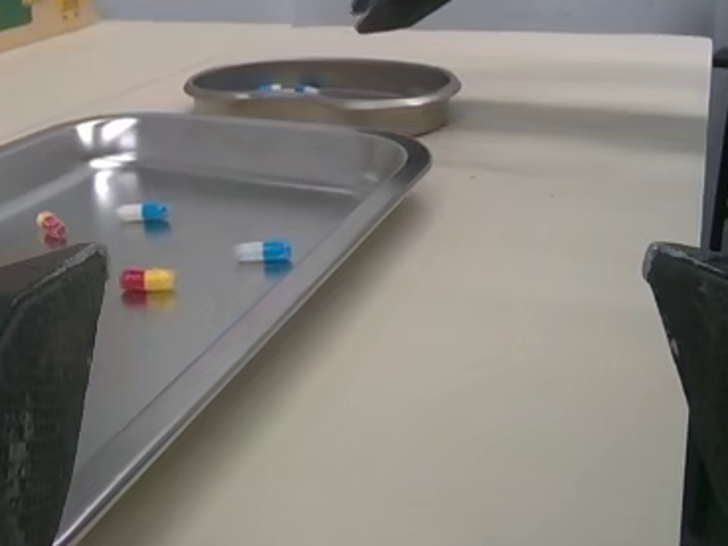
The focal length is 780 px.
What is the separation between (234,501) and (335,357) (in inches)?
2.60

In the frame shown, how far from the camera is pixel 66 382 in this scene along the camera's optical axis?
0.085 metres

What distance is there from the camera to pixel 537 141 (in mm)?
428

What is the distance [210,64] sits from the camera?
2.030 ft

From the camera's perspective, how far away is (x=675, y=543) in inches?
7.14

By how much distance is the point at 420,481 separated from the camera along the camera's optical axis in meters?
0.199

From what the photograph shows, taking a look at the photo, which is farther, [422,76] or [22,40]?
[22,40]

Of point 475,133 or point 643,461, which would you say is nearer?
point 643,461

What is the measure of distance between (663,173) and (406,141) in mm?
129

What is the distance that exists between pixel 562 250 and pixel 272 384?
0.446 feet

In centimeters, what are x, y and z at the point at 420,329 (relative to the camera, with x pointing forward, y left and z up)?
(26.2, -1.8, -1.8)

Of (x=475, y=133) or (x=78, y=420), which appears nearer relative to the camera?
(x=78, y=420)

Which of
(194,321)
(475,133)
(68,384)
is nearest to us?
(68,384)

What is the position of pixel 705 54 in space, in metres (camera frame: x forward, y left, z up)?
(0.735, -0.321, 0.206)

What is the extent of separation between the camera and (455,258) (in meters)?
0.307

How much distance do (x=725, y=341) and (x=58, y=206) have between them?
332 mm

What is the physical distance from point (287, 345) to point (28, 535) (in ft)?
0.591

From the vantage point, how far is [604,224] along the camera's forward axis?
331 mm

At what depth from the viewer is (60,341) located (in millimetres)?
83

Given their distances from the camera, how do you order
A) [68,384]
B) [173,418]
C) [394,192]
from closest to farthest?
[68,384] → [173,418] → [394,192]

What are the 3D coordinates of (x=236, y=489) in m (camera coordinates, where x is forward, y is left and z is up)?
(0.196, 0.032, -0.053)

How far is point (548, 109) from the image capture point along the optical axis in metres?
0.479
